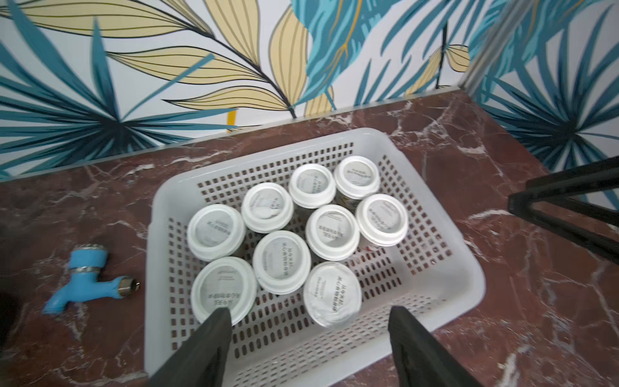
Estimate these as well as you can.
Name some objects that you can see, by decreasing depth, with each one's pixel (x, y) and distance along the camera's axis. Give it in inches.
white lidded jar: [357, 178], 13.3 in
white lidded jar: [312, 186], 13.1 in
white lidded jar: [382, 220], 12.3 in
white lidded jar: [267, 208], 12.1 in
blue plastic faucet: [86, 262], 12.0 in
white lidded jar: [332, 232], 11.9 in
white plastic basket: [432, 273], 11.5 in
white lidded jar: [216, 231], 11.4 in
white lidded jar: [281, 260], 10.8 in
white lidded jar: [332, 295], 10.5 in
white lidded jar: [230, 282], 10.1 in

